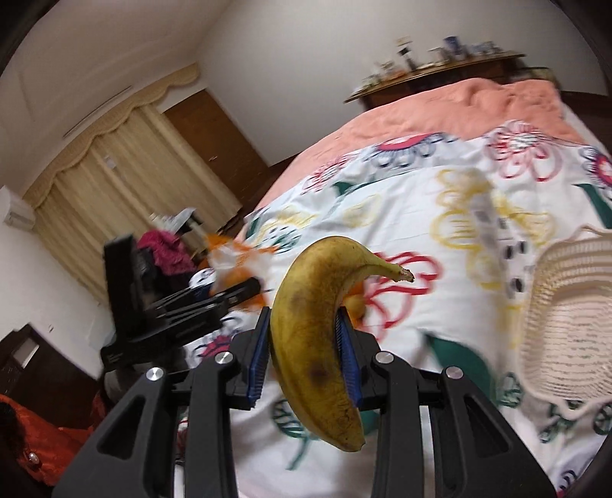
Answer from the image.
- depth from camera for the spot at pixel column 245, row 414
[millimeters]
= 212
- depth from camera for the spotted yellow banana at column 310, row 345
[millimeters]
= 92
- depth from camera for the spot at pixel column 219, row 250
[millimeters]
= 236
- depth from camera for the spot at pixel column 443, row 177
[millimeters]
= 283
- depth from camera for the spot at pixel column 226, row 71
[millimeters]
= 2733
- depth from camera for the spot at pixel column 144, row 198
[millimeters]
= 2579
